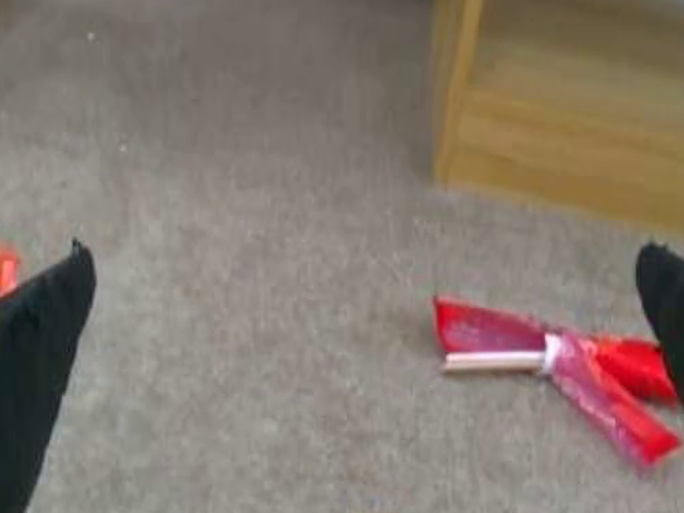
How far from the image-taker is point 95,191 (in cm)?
68.1

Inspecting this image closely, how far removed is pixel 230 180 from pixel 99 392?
26.6 cm

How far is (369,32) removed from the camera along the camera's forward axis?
104.1 centimetres

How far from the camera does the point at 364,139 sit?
0.83 metres

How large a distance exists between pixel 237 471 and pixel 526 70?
0.52 meters

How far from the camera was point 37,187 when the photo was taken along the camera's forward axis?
26.35 inches

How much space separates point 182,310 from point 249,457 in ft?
0.45

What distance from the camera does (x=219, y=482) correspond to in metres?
0.48

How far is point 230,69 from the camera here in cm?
90.0

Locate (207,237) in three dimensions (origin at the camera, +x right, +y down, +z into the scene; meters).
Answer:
(-0.135, -0.015, 0.660)

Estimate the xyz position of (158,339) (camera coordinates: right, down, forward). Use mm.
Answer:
(-157, 52, 563)

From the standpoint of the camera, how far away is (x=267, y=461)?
19.74 inches

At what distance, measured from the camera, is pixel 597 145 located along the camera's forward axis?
754mm

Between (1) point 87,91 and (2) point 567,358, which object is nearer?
(2) point 567,358

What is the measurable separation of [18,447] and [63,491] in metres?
0.41

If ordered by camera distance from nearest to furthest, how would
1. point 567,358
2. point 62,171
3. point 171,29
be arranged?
point 567,358 → point 62,171 → point 171,29

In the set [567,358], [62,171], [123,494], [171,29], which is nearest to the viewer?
[123,494]

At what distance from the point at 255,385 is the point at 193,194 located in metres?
0.22

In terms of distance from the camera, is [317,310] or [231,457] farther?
[317,310]

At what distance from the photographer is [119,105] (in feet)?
2.61

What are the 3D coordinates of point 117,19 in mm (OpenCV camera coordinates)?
(-322, -254, 944)

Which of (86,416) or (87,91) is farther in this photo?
(87,91)

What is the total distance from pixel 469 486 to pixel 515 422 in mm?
73
